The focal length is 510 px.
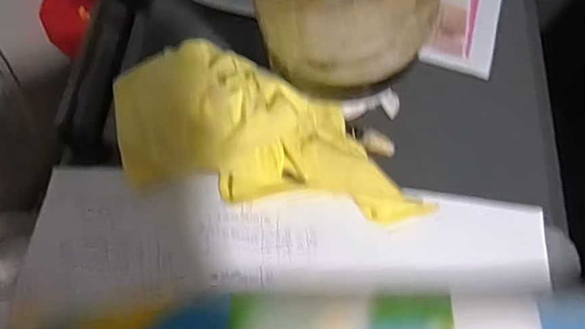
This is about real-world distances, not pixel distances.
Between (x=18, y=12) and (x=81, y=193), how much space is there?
0.92 m

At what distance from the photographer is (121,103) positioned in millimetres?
417

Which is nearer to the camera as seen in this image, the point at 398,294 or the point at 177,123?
the point at 398,294

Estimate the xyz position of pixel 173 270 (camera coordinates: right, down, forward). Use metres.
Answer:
(-0.091, 0.081, 0.385)

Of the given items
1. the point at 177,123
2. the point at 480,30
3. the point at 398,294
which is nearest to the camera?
the point at 398,294

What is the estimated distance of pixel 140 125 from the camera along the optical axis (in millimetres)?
397

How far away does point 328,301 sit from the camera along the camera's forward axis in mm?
340

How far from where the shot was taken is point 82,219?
1.374 feet

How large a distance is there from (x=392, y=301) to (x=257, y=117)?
154 mm

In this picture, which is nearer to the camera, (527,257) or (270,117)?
(270,117)

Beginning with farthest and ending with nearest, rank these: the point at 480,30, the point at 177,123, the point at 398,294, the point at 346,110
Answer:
the point at 480,30
the point at 346,110
the point at 177,123
the point at 398,294

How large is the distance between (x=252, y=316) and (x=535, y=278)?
0.734ft

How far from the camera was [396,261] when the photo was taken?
1.294 ft

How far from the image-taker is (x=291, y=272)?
0.39m

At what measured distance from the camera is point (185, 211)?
402 mm

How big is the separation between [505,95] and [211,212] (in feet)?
0.93

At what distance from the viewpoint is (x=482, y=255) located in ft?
1.31

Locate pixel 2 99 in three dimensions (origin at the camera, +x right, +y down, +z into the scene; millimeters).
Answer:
(-669, -150, 1125)

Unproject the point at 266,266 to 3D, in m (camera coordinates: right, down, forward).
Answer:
(-0.020, 0.077, 0.386)

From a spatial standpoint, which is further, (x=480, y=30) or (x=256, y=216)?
(x=480, y=30)

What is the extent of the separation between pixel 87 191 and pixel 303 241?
0.19 m

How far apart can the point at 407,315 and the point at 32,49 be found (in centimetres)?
116.6

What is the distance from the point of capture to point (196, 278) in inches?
14.99
